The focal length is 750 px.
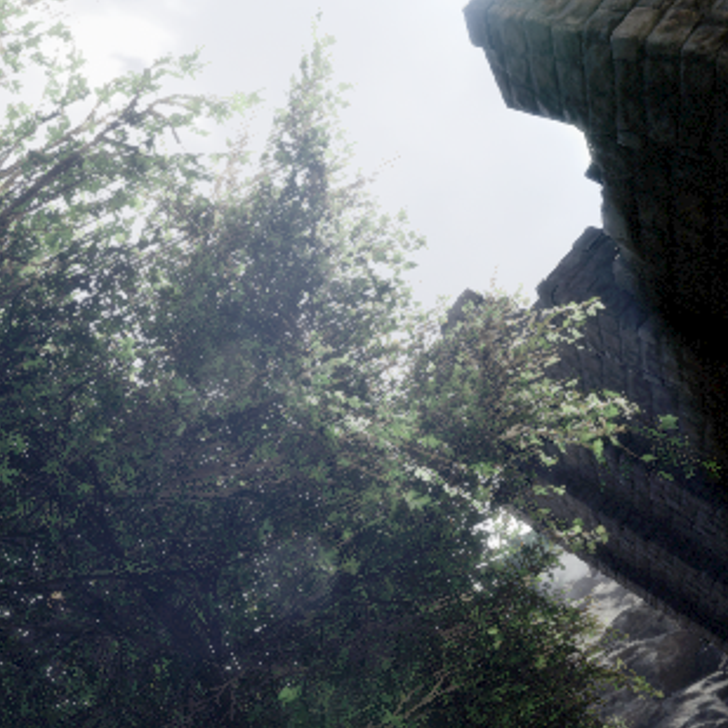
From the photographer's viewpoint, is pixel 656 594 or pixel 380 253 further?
pixel 656 594

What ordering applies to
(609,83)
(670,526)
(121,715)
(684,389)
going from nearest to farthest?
(121,715), (609,83), (684,389), (670,526)

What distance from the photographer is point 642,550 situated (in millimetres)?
20081

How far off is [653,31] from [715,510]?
10.2 m

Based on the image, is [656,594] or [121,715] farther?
[656,594]

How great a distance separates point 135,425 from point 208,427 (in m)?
0.51

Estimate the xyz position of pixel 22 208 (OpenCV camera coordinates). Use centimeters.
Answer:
(-160, -70, 342)

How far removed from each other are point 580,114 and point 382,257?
2.98 metres

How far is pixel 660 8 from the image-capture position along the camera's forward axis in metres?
7.79

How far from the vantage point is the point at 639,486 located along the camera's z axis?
54.6 feet

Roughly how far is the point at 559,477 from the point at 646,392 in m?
7.12

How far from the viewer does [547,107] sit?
922 cm

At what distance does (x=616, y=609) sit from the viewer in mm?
59423

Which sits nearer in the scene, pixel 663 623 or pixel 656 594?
pixel 656 594

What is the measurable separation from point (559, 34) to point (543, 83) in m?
0.74

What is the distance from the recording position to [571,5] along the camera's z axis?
8.26m

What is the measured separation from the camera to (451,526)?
15.2 ft

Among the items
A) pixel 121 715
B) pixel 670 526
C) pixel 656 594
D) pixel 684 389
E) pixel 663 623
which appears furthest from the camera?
pixel 663 623

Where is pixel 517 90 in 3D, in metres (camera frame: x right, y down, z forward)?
(1.62, -2.97, 9.34)

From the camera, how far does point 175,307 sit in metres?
5.53

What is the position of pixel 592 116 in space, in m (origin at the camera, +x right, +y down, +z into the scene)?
(2.33, -2.52, 8.87)

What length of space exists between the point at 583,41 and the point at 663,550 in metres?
14.2

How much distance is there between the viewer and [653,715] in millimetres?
32917
